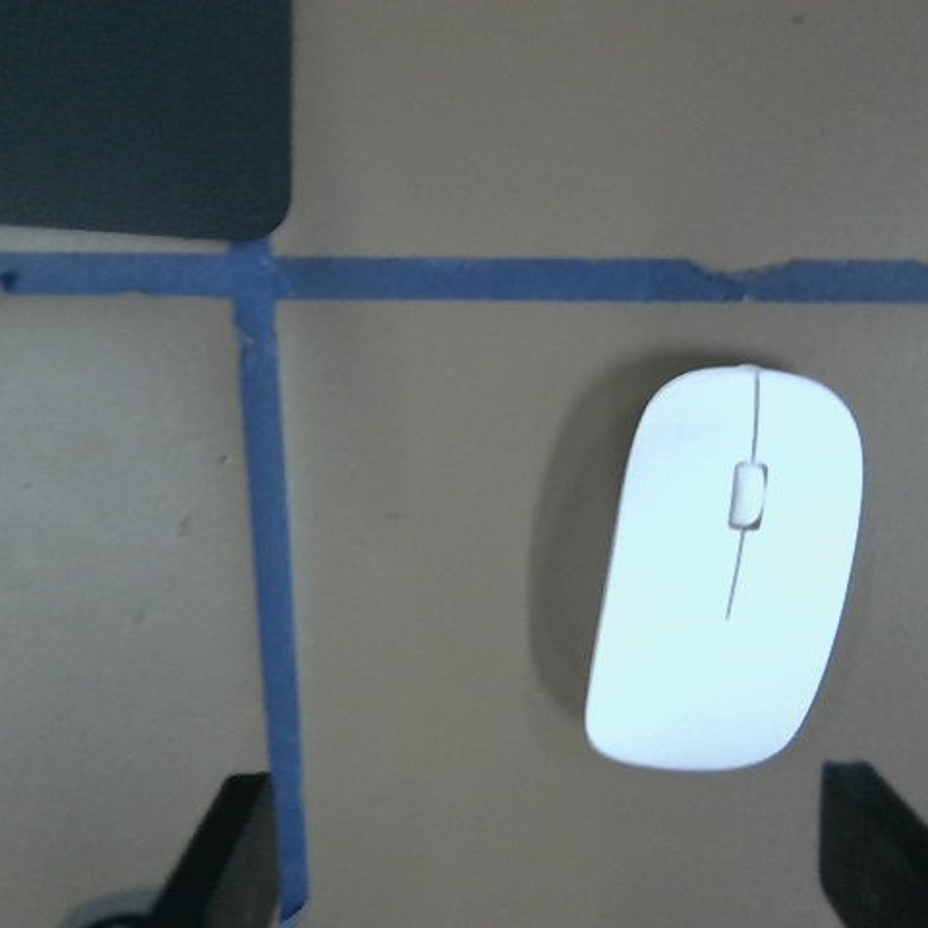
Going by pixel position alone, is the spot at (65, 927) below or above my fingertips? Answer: below
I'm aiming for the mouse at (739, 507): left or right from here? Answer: right
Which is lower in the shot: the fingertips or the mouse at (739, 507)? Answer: the fingertips
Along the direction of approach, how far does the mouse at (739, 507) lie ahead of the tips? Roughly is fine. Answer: 5 cm
